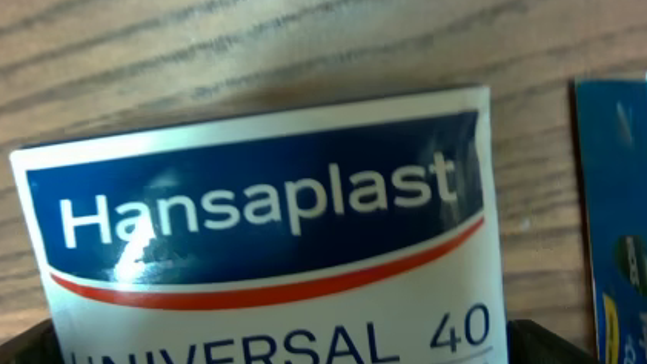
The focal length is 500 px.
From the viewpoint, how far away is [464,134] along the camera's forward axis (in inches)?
3.16

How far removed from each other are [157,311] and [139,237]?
0.012 m

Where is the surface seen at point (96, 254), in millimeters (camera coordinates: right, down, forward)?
(-35, 11, 75)

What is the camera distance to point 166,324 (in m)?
0.076

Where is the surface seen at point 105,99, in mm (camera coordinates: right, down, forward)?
(-51, -19, 112)

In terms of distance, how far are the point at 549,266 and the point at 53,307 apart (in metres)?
0.106

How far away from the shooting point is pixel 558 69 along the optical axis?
0.372 feet

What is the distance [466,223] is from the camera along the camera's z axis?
0.267 ft

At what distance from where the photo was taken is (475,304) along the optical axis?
0.083 meters

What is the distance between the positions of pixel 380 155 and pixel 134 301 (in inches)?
1.74

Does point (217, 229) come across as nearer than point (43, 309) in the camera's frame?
Yes

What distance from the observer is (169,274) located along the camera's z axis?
7.5 centimetres

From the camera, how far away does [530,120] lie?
0.115 m

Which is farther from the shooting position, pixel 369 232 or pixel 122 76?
pixel 122 76

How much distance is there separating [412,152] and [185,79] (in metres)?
0.059

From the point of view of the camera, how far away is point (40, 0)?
107mm

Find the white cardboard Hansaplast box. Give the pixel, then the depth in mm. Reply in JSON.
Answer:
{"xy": [254, 244], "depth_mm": 76}

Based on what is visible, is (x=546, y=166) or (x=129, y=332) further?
(x=546, y=166)
